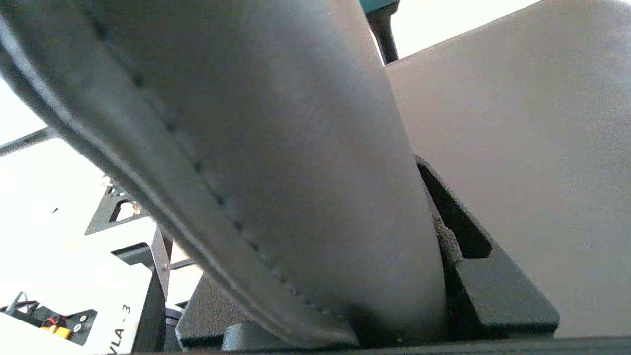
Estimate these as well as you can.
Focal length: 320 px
Query: what is distance of point (37,283) to the camera
Round it.
Result: 31 centimetres
Query: Is point (100,216) less than 20 centimetres out from the lens?
Result: No
Query: is the camera less than 18 centimetres away from point (133,311)
Result: No
Query: If I'm looking through this camera, how far away is point (30,239)? Round it.
Result: 30 centimetres
Query: Judging by depth only, is point (30,338) nearer to the viewer than point (61,323)?
Result: Yes
